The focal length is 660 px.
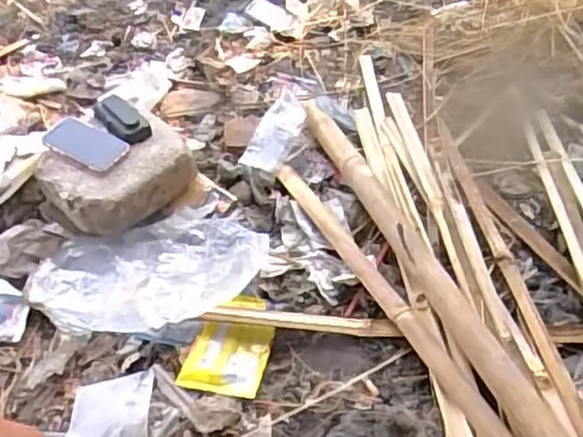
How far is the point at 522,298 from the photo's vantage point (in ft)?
2.886

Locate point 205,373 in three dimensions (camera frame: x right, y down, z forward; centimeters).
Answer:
(-10.8, 19.1, 83.3)

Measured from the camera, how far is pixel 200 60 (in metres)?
1.268

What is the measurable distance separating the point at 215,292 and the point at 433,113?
1.690 feet

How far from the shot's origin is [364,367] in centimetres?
85.2

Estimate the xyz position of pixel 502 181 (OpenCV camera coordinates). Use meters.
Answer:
(0.332, -0.059, 1.035)

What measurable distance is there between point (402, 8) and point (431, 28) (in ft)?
0.390

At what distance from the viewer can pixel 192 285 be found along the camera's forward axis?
0.911 m

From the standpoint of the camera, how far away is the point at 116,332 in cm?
87.6

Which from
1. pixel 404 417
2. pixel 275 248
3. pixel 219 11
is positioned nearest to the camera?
pixel 404 417

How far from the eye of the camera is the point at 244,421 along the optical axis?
2.621 feet

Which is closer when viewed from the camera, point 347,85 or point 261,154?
point 261,154

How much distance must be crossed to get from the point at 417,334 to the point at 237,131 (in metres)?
0.480

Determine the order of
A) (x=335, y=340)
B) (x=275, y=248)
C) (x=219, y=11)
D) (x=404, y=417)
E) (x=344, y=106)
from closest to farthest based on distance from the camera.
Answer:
(x=404, y=417)
(x=335, y=340)
(x=275, y=248)
(x=344, y=106)
(x=219, y=11)

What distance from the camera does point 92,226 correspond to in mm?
964

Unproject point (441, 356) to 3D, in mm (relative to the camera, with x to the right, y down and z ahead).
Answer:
(181, 166, 809)

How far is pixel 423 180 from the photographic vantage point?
102.9cm

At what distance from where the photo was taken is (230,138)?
111.0 centimetres

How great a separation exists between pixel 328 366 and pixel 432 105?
20.90 inches

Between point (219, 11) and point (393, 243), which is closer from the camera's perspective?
point (393, 243)

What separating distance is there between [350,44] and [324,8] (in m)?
0.148

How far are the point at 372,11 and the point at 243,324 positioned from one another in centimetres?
79.3

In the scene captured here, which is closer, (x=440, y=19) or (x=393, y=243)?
(x=393, y=243)
